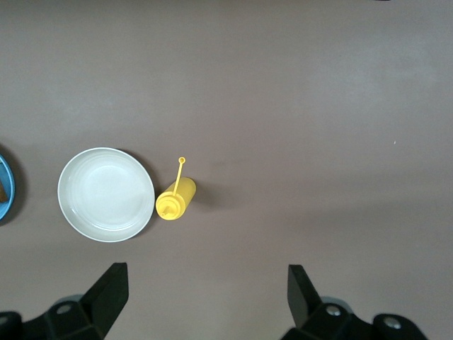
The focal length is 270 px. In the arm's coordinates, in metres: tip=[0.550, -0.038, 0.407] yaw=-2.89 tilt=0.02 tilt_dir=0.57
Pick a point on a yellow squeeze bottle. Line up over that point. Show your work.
Yellow squeeze bottle: pixel (172, 203)
Where the gripper would land: (224, 176)
Gap right in the picture ≈ -0.078 m
Gap up in the picture ≈ -0.021 m
Picture right, in the arm's axes = (cos(yaw), sin(yaw)) = (cos(-2.89), sin(-2.89)) = (-0.969, -0.249)
Picture up, in the arm's axes = (-sin(yaw), cos(yaw)) = (0.249, -0.969)
Move = gap right × picture right + gap up × picture up = -0.078 × (-0.969, -0.249) + (-0.021) × (0.249, -0.969) = (0.070, 0.040) m
Target = tip + move = (0.550, -0.038) + (0.070, 0.040) = (0.620, 0.002) m
Length of the move = √(0.070² + 0.040²) = 0.081 m
Lined up already (within 0.02 m)? 0.081 ≥ 0.02, so no
